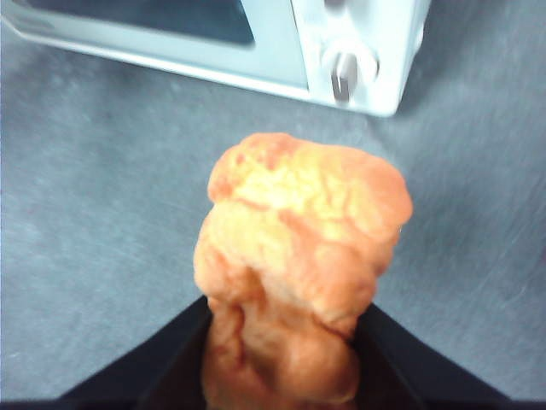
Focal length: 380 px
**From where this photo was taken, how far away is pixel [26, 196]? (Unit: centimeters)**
35.5 cm.

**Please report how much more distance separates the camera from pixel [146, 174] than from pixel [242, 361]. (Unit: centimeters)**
25.5 cm.

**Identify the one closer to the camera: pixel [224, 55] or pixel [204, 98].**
Pixel [224, 55].

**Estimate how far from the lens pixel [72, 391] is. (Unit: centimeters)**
6.9 cm.

